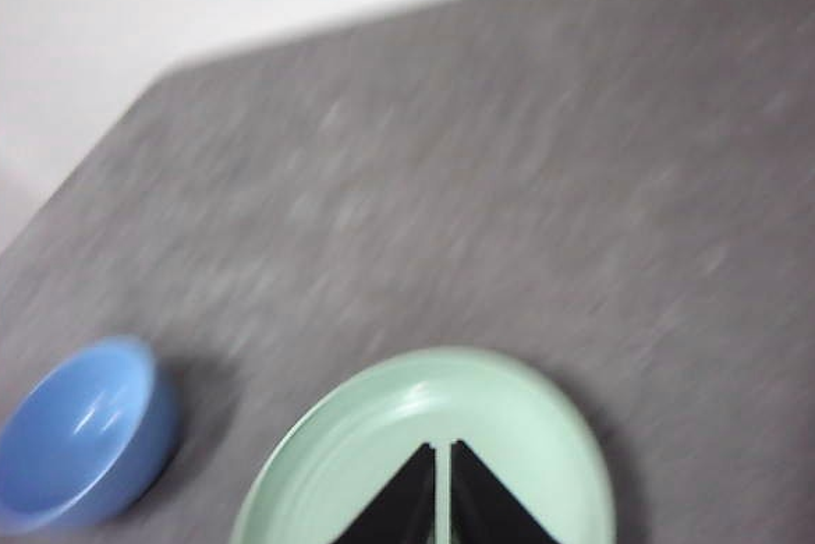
### Is it a move to the right to line the TCP up with the bowl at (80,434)? Answer yes or no.
no

### Is it a move to the right to line the TCP up with the plate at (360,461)? Answer yes or no.
no

### Along the direction of approach, how far does the plate lie ahead of the tips in cm? Answer in a sentence.
The plate is 20.2 centimeters ahead.

### gripper pushed 42 centimeters where it points... still short of the bowl? Answer yes or no.
no

